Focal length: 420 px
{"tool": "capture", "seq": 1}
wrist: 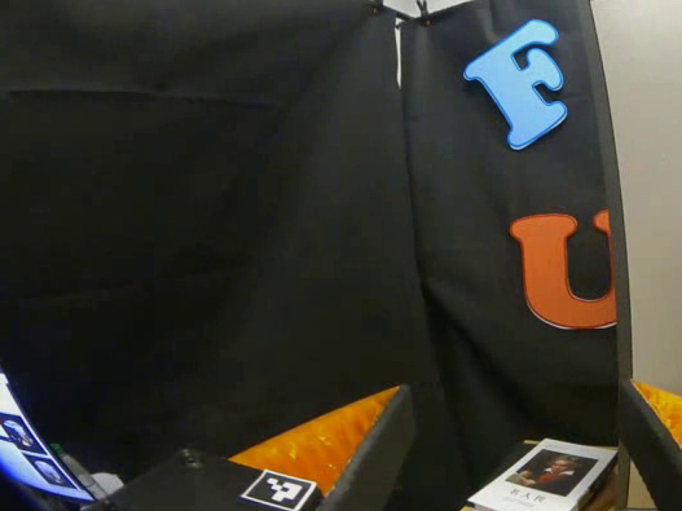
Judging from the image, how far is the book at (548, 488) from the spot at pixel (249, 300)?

66.6 cm

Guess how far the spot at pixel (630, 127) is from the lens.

31.2 cm

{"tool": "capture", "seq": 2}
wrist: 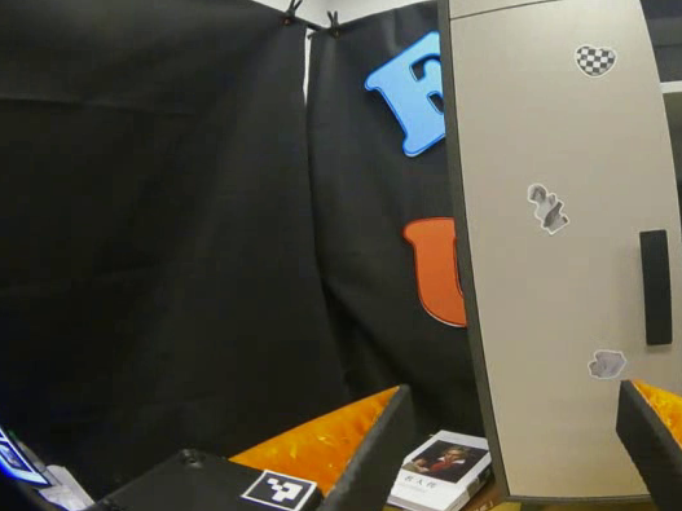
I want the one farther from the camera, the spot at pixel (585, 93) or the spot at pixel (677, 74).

the spot at pixel (677, 74)

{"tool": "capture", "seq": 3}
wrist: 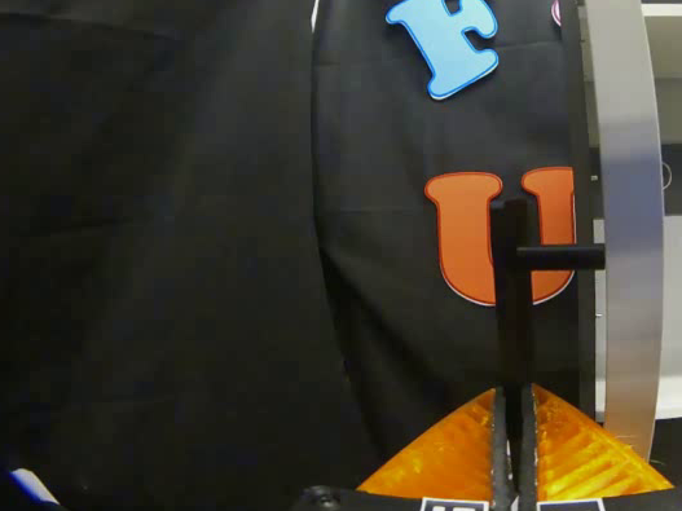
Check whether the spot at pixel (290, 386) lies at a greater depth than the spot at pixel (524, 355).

yes

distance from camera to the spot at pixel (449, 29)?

68.8 cm

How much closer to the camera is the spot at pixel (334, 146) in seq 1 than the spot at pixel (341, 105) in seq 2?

19.9 cm

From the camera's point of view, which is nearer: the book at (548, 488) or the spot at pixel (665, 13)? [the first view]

the spot at pixel (665, 13)

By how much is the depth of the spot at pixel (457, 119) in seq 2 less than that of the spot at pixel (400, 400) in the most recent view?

46.3 cm

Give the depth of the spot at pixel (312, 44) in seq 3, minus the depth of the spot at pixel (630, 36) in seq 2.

52.7 cm

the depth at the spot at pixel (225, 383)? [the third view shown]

77.3 cm

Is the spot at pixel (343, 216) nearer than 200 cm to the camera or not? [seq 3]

yes

